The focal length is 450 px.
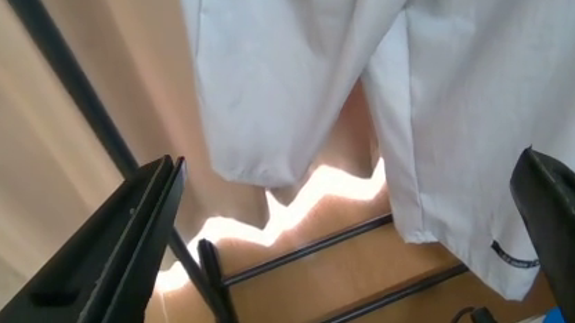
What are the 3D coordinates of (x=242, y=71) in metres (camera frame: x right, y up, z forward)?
(-0.060, 0.120, 0.613)

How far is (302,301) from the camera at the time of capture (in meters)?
0.877

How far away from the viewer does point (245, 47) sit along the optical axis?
0.587 m

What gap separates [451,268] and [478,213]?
1.190 feet

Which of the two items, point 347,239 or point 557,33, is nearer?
point 557,33

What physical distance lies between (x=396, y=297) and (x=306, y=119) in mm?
417

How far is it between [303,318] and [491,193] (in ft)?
1.618

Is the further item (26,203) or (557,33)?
(26,203)

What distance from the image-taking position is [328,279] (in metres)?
0.894

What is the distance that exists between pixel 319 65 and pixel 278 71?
7.0 cm

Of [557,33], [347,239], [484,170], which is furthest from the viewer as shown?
[347,239]

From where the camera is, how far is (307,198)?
39.07 inches

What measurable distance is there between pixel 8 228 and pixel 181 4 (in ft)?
1.642

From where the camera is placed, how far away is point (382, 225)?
938mm

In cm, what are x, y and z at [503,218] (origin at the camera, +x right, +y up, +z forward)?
(24.3, -6.4, 49.7)

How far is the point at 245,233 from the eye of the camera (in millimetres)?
986

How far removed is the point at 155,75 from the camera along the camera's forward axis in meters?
0.715

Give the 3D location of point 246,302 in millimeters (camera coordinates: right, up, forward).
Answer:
(-82, -280, 890)

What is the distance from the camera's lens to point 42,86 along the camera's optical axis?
65.2 cm

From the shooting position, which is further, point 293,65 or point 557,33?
point 293,65

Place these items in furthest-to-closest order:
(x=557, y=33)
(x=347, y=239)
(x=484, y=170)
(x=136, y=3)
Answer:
(x=347, y=239) → (x=136, y=3) → (x=484, y=170) → (x=557, y=33)

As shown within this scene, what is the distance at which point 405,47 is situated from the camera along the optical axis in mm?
483

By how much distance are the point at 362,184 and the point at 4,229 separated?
0.672 metres
